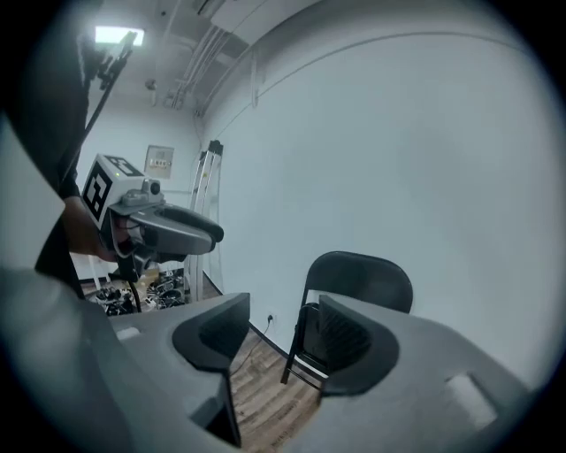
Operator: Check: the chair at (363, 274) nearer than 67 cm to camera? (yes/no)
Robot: yes
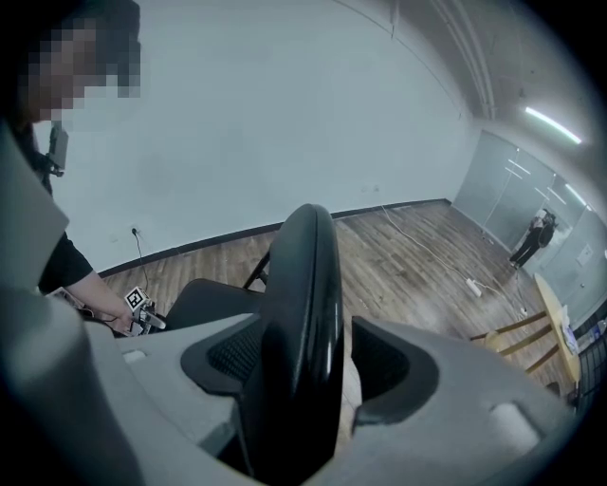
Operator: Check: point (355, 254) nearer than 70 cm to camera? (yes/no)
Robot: no
